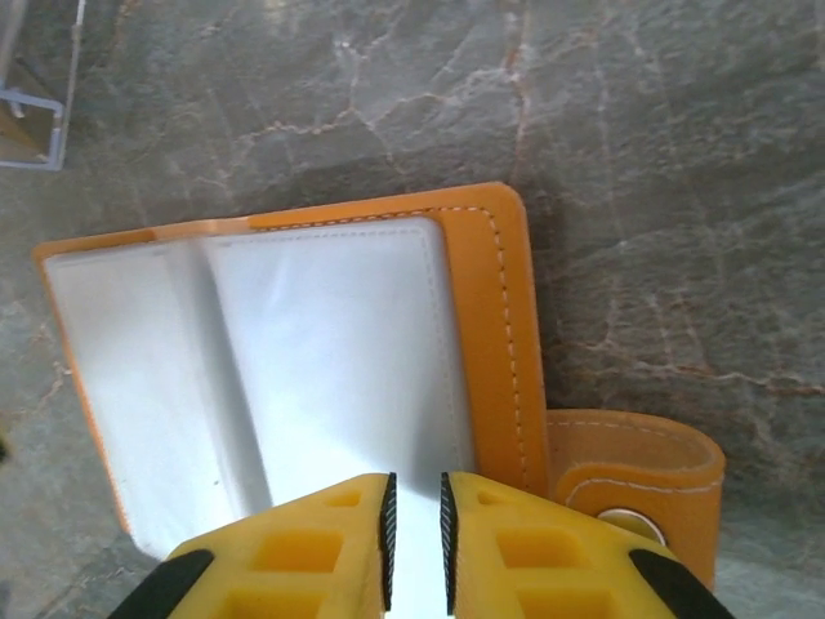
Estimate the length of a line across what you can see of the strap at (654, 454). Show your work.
Physical size ≈ 1.7 cm
Endpoints: (622, 512), (673, 421)
Size in the image = sqrt((673 - 622)^2 + (512 - 421)^2) = 104 px
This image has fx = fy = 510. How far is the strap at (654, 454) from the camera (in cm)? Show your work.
Distance from the camera = focal length * physical size / size in the image = 510 * 1.7 / 104 = 8.3 cm
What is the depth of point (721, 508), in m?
0.08
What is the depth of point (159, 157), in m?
0.13
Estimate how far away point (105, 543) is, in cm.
21.1
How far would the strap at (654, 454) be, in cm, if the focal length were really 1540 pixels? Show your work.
Distance from the camera = focal length * physical size / size in the image = 1540 * 1.7 / 104 = 25.2 cm
